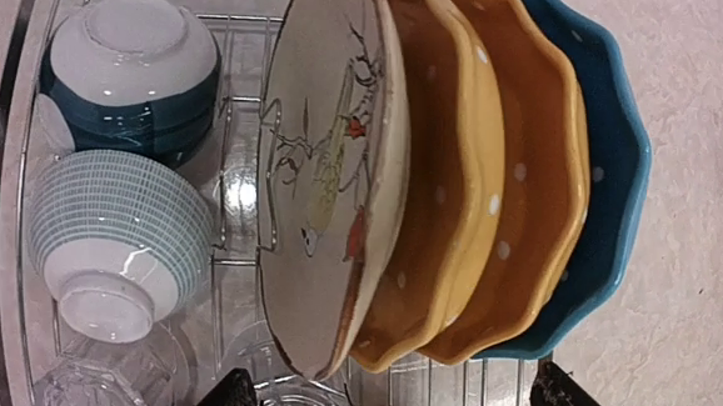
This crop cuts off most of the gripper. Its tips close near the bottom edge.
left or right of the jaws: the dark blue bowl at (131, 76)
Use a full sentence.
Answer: The dark blue bowl at (131, 76) is positioned to the gripper's left.
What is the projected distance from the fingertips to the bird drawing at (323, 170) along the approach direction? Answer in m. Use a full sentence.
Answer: Along the gripper's pointing direction, the bird drawing at (323, 170) lies ahead of the fingertips by 0.13 metres.
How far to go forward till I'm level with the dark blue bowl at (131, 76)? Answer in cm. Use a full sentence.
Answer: Counting only the direction the gripper points, the dark blue bowl at (131, 76) is ahead of the jaw tips by 12 centimetres.
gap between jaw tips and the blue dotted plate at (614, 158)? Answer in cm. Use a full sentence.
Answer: The Euclidean distance from the gripper fingertips to the blue dotted plate at (614, 158) is 11 centimetres.
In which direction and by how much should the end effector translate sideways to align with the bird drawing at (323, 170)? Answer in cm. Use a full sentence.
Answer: For the fingers to line up with the bird drawing at (323, 170), the hand should shift 3 centimetres to the left.
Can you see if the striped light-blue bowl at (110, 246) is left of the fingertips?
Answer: Yep.
